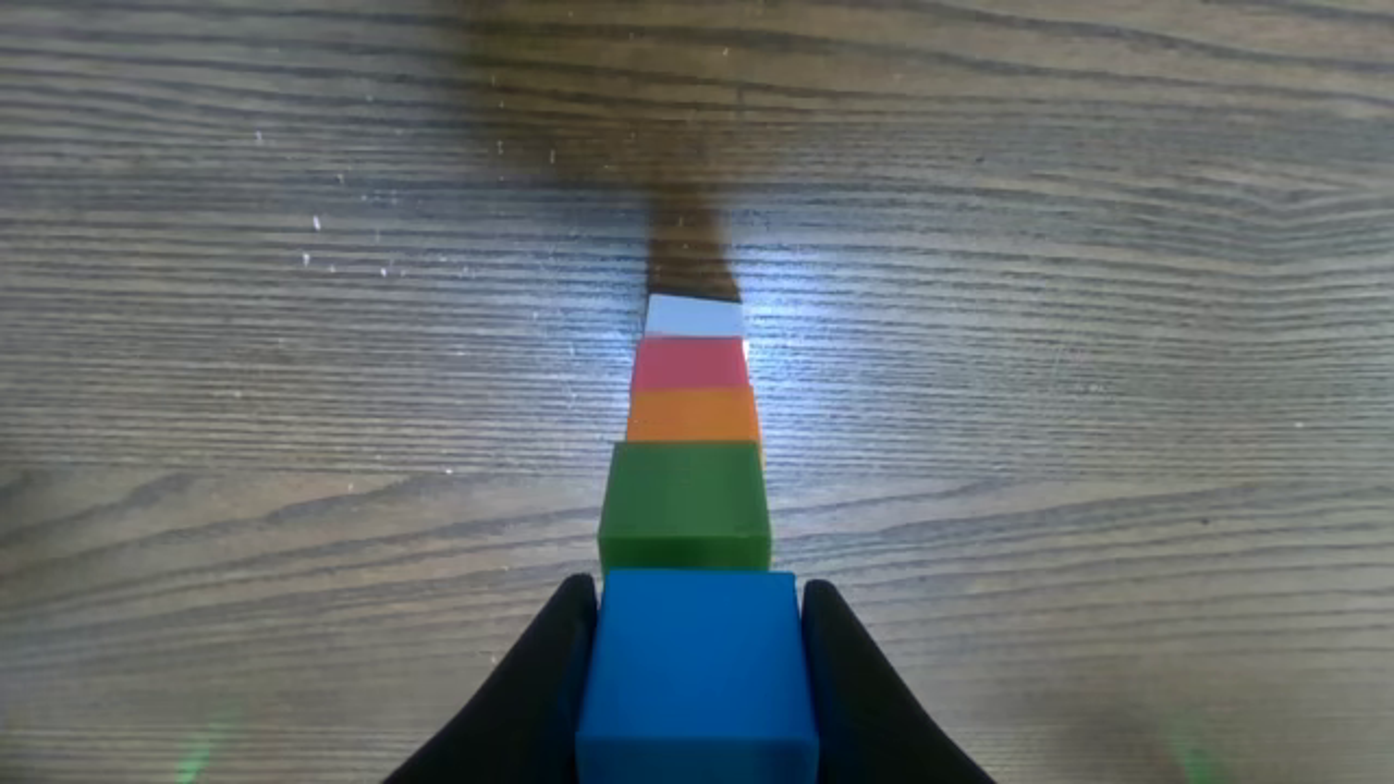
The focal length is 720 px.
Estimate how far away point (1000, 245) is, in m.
0.188
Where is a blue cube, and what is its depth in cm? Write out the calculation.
Location: (700, 704)
Edges: (589, 676), (806, 676)
Span in pixels = 806 - 589 = 217 px
Physical span: about 2.3 cm
Depth = focal length * physical span / span in pixels = 720 * 2.3 / 217 = 7.6 cm
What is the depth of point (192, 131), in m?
0.175
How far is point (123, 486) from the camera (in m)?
0.224
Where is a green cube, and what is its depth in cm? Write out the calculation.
Location: (685, 519)
Edges: (604, 506), (765, 506)
Span in pixels = 765 - 604 = 161 px
Physical span: about 2.5 cm
Depth = focal length * physical span / span in pixels = 720 * 2.5 / 161 = 11.2 cm
